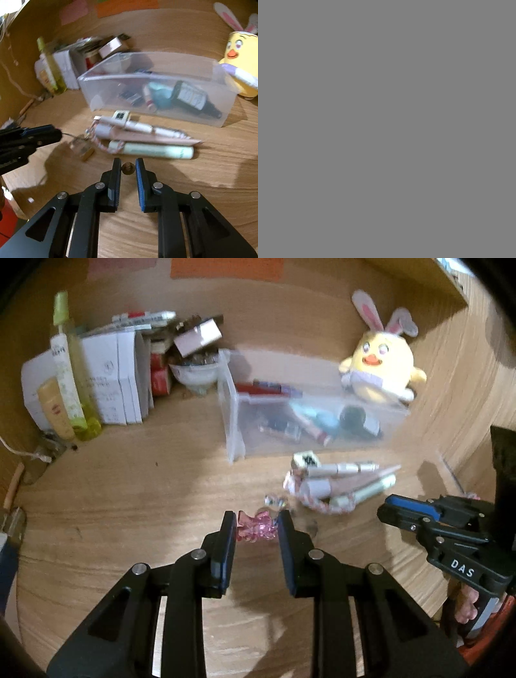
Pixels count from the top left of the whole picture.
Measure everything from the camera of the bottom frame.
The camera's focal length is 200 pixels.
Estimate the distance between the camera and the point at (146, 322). 177 mm
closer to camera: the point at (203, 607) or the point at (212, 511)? The point at (203, 607)
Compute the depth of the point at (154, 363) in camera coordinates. 235 mm
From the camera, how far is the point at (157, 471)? 190 mm
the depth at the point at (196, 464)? 204 mm
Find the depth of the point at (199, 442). 228 mm
